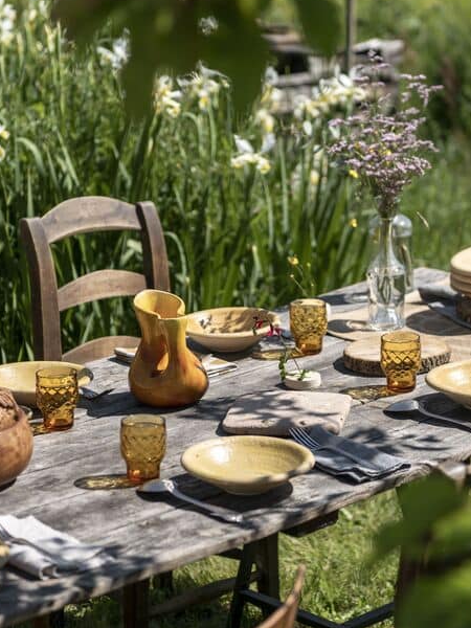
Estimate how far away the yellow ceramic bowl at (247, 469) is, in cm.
226.4
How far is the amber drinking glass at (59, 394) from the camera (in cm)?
249.8
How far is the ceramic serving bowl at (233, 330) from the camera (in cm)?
307.0
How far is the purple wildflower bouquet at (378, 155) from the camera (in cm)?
313.9
